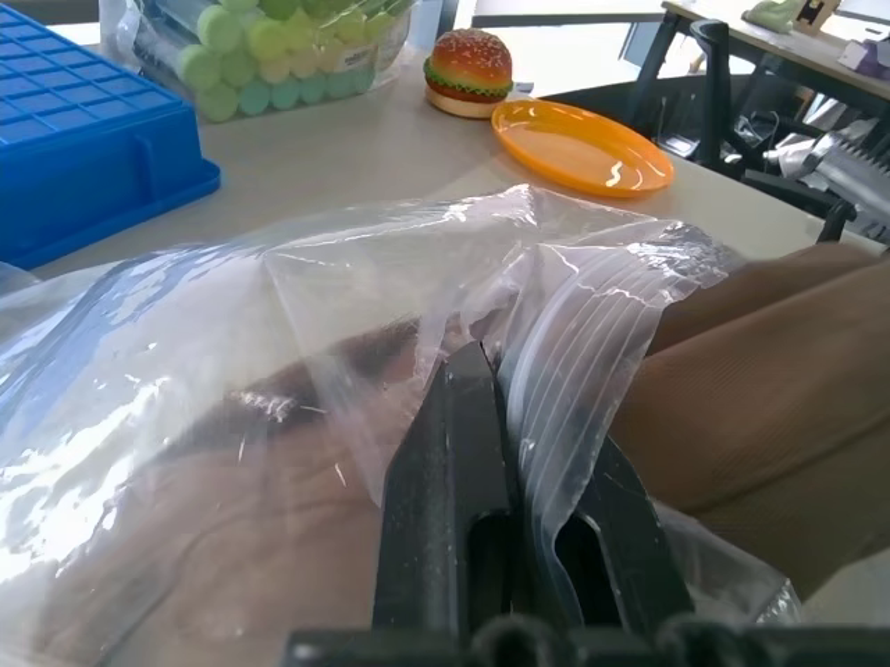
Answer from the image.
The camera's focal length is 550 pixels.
Query: If the robot picked up the blue crate at column 100, row 149, would it need to carry it left or right to reach the toy burger?
Result: Right.
Query: Is the measured width of the toy burger below 0.04 m?
Result: No.
Query: What horizontal direction, left or right, takes the yellow plate at column 570, row 145 to the blue crate at column 100, row 149 in this picture?
Result: Left.
Query: If the robot picked up the toy burger and set it down at the blue crate at column 100, row 149, would the object move farther from the camera or closer to the camera?
Result: Closer.
Query: camera-relative depth of the yellow plate at column 570, row 145 versus the blue crate at column 100, row 149: closer or farther?
Result: Farther.
